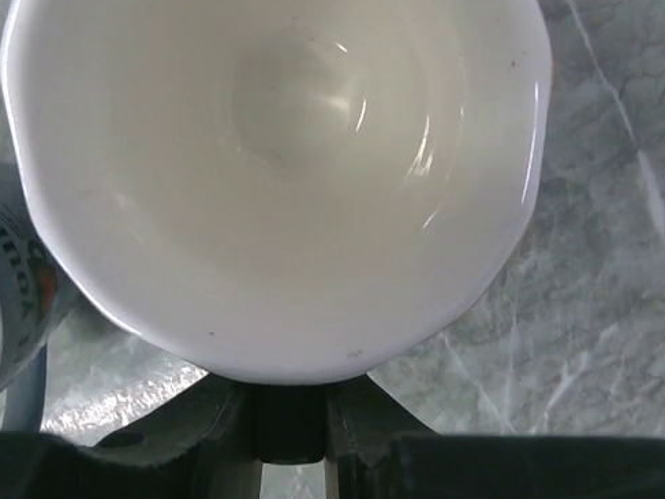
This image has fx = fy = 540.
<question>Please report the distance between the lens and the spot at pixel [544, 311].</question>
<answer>approximately 210 mm</answer>
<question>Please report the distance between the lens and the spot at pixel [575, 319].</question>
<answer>approximately 212 mm</answer>
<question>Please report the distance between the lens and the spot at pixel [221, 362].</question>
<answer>approximately 85 mm</answer>
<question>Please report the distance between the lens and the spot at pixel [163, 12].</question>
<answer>approximately 91 mm</answer>
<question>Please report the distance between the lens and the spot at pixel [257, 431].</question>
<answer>approximately 108 mm</answer>
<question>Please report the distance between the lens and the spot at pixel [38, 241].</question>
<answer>approximately 131 mm</answer>
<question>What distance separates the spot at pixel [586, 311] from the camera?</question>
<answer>approximately 211 mm</answer>
